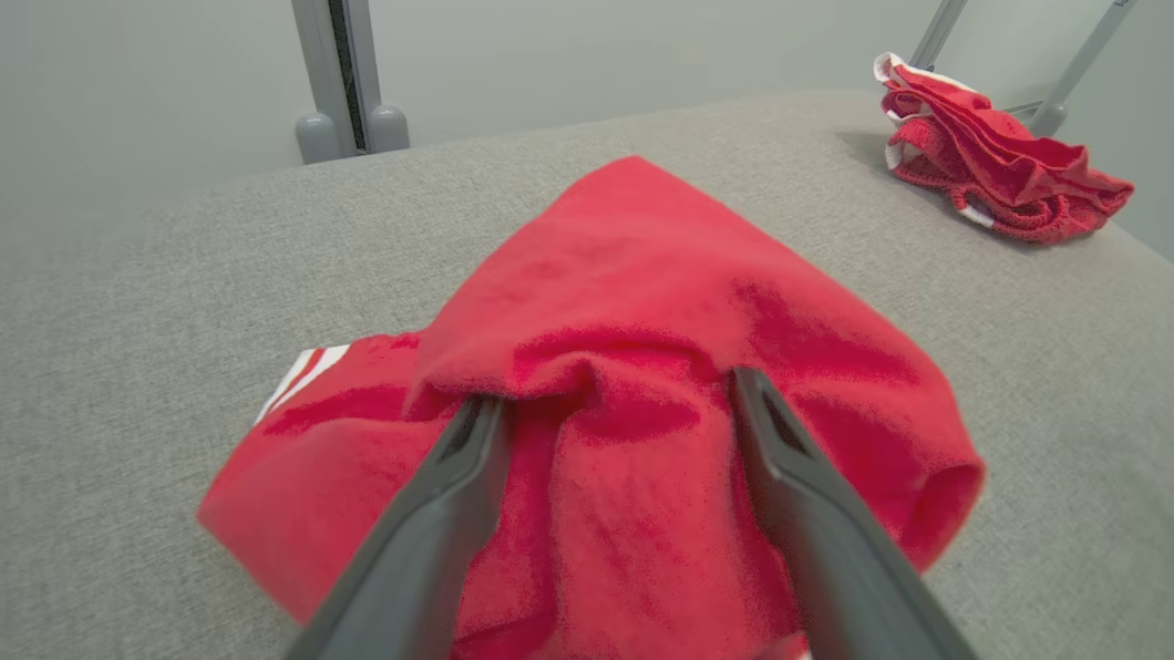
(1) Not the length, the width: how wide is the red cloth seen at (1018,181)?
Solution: 7 cm.
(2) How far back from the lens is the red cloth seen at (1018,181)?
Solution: 33 cm.
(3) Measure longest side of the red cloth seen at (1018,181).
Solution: 18 cm.
